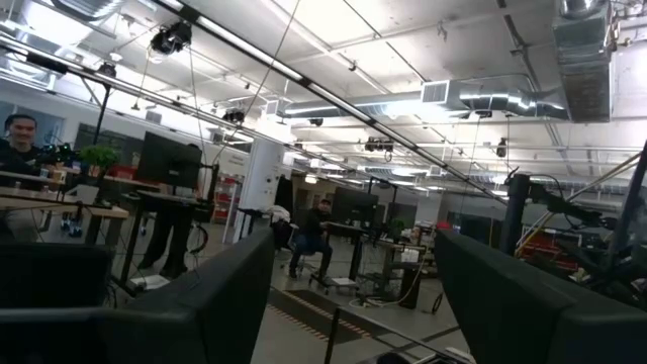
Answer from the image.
Query: Depth of the spot at <416, 158> from the viewer, in feet? Roughly is fine.
Result: about 14 ft
Query: Estimate depth: the spot at <130, 272>. Report lengths in feet. Roughly is fine.
Result: about 9 ft
Query: How far does the spot at <33, 84> lie from the point of view of this shot, in feet? Roughly is fine.
Result: about 12 ft
Query: Could you check if the spot at <217, 330> is closer to the camera than 0.4 ft? Yes or no?
Result: yes
Query: quick q: the spot at <385, 125> under 9 ft from the cam? Yes or no?
Result: no
Query: what is distance of the spot at <579, 92> to the camera
Report lengths in feet. Roughly is fine.
Result: about 8 ft
